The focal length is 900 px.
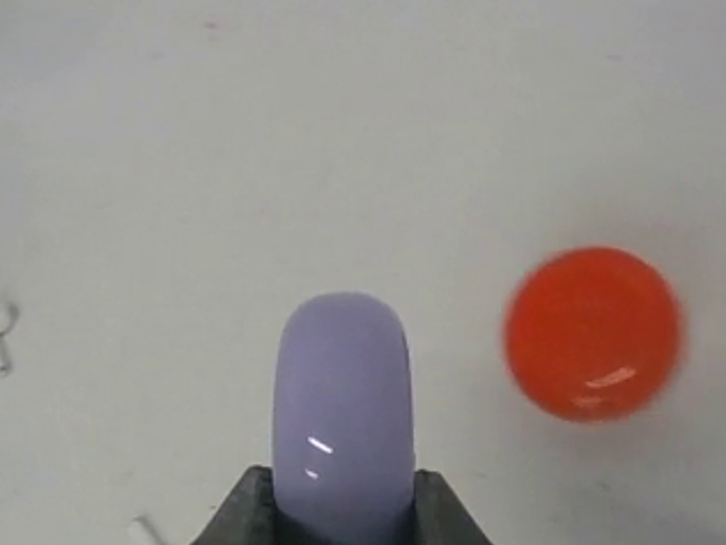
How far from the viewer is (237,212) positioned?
33.9cm

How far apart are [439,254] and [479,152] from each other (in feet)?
0.116

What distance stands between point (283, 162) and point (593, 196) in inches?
4.64

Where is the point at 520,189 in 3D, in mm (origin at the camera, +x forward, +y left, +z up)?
(286, -49, 25)

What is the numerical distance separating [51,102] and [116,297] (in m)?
0.111

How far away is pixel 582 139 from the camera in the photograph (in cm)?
28.1

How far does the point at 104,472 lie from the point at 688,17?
0.253 m

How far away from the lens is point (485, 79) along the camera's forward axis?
0.305m

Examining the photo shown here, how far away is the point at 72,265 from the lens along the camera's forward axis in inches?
14.76

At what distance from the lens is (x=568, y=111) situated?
11.28 inches

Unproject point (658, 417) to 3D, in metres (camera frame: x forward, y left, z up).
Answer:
(0.243, -0.081, -0.040)

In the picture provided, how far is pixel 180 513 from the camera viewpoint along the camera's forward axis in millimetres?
310

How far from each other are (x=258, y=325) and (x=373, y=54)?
10.5 centimetres

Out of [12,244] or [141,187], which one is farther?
[12,244]

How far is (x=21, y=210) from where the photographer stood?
40.1cm

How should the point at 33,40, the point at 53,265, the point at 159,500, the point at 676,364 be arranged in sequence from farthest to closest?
the point at 33,40 > the point at 53,265 > the point at 159,500 > the point at 676,364

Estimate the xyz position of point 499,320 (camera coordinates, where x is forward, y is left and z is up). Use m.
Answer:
(0.275, -0.042, -0.015)

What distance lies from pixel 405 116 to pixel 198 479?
5.73 inches

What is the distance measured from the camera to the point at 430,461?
0.271m

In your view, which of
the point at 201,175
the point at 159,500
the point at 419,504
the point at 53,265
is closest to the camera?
the point at 419,504

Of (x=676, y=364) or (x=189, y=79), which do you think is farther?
(x=189, y=79)

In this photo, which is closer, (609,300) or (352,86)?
(609,300)

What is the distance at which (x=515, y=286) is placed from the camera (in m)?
0.276
